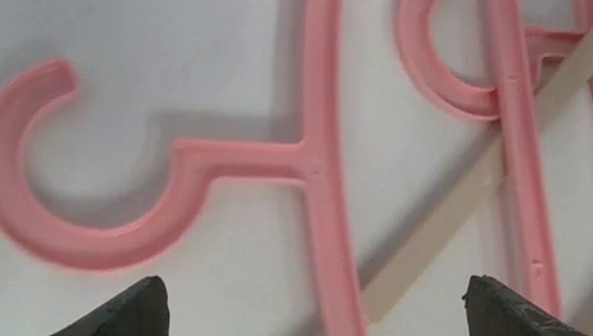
the spot at pixel 240,37 camera distance (mm): 264
the spot at pixel 155,289 z distance from camera (mm): 139
range the spot at pixel 240,37 to the spot at pixel 552,167 (mm): 164
Euclidean the spot at pixel 589,327–the spot at pixel 155,289 (mm): 233
the spot at pixel 399,86 z distance from camera (mm): 286
the spot at pixel 354,16 ↔ the spot at pixel 457,287 distance (mm): 129
lens-to-spot at pixel 552,167 distance (mm): 306
camera range to the spot at pixel 457,287 (mm): 268
